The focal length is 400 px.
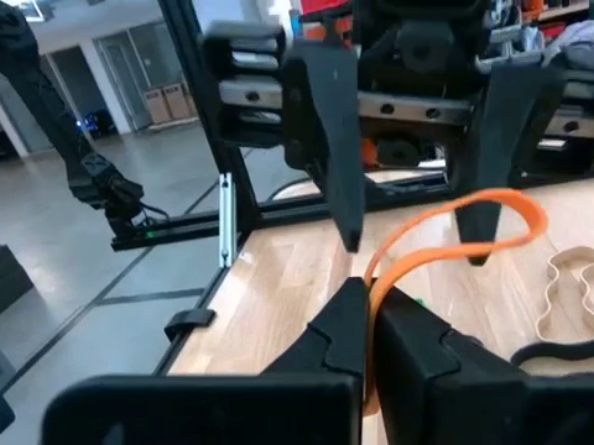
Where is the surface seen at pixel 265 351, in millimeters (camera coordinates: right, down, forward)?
(-31, 131, 409)

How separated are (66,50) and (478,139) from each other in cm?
615.1

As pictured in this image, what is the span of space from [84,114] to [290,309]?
5.871 metres

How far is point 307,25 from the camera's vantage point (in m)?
2.529

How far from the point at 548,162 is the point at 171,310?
2166mm

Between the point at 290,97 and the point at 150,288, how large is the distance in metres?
2.451

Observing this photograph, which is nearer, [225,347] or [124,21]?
[225,347]

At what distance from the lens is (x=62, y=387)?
181.3 cm

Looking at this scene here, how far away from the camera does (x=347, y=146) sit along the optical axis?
0.136 m

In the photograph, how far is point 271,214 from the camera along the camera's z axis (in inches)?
27.12

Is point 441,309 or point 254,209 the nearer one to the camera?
point 441,309

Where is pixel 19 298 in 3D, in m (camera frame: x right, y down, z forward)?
(-1.852, 0.510, 2.785)

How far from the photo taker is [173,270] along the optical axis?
2563 mm

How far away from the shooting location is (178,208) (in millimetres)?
3277

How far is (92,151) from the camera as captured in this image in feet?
2.308

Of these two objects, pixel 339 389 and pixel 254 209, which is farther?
pixel 254 209

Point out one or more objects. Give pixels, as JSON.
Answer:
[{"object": "tan band", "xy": [571, 291]}, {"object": "orange rubber band", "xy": [462, 213]}]

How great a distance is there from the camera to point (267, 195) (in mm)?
803
